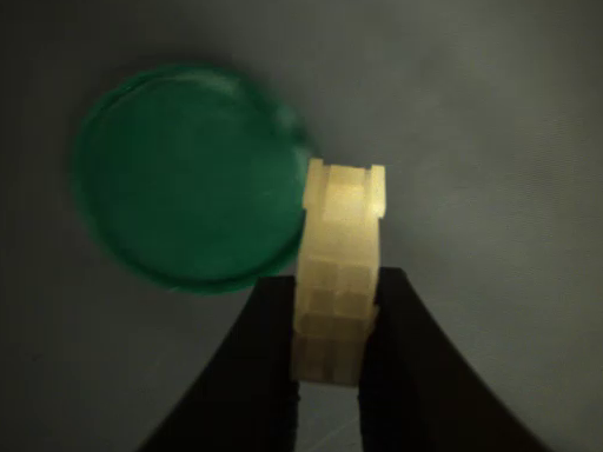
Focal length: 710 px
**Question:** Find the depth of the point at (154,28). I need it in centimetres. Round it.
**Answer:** 21

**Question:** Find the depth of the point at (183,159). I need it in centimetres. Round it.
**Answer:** 22

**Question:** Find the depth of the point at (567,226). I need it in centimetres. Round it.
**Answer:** 23

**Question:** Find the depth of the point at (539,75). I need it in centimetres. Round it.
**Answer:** 22

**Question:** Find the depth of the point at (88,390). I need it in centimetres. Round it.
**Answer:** 25

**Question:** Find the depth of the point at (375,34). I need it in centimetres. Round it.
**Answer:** 21

